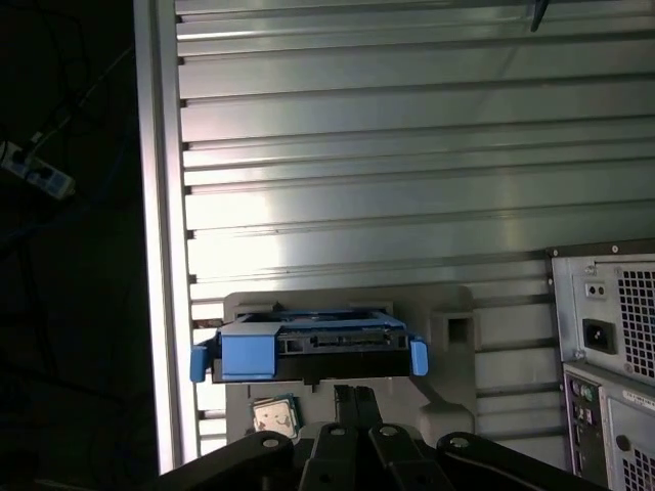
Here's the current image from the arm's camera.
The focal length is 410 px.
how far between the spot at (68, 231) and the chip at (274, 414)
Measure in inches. 42.2
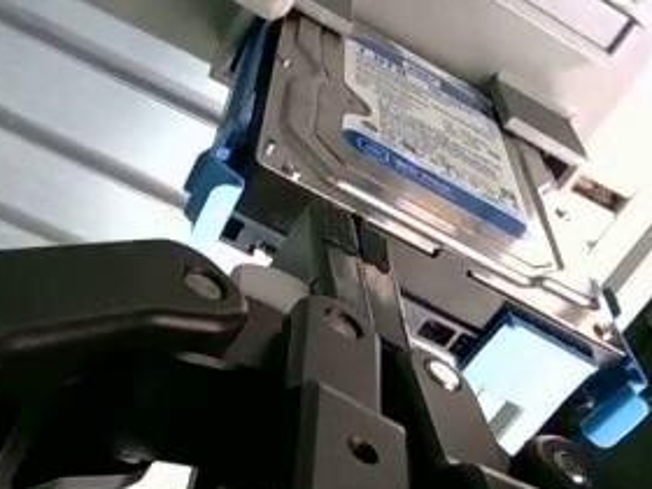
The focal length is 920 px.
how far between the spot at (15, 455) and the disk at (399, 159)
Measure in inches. 6.2
